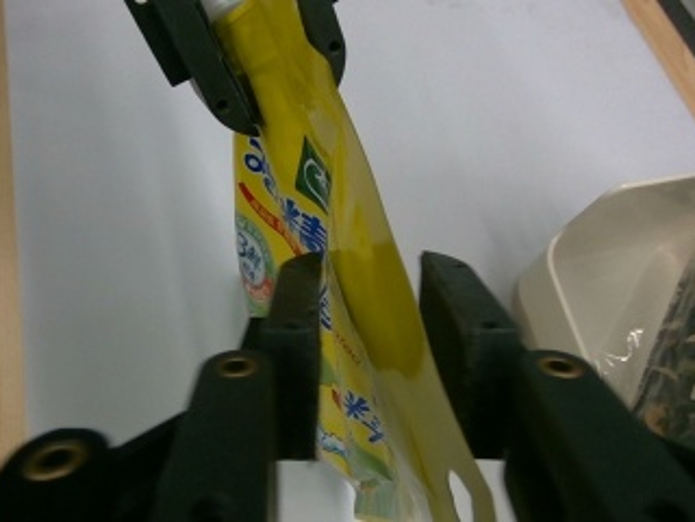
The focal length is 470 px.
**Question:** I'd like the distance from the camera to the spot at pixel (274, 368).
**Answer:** about 0.070 m

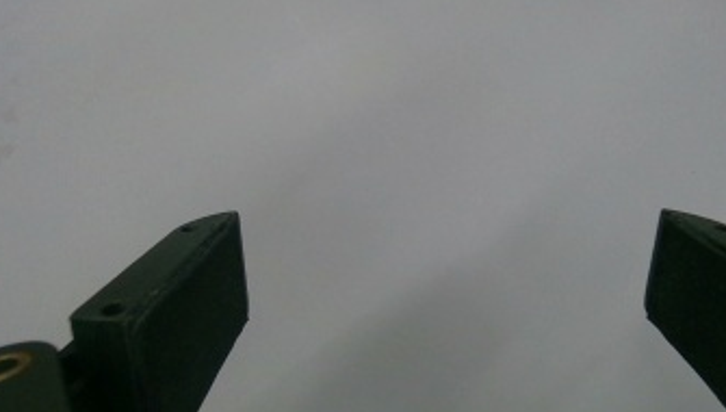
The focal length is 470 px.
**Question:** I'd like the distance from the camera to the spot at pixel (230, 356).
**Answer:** about 0.148 m

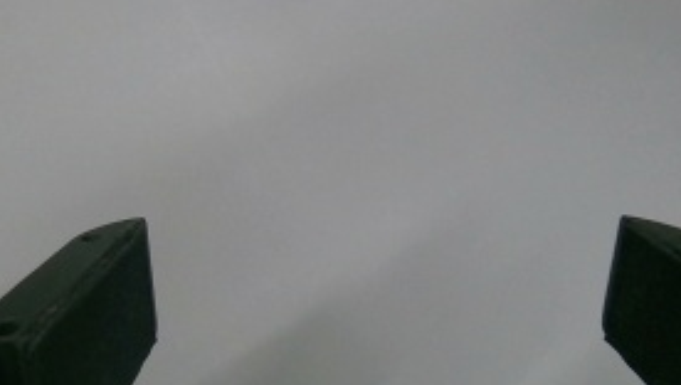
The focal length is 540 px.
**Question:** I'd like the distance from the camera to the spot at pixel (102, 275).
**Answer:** about 0.076 m

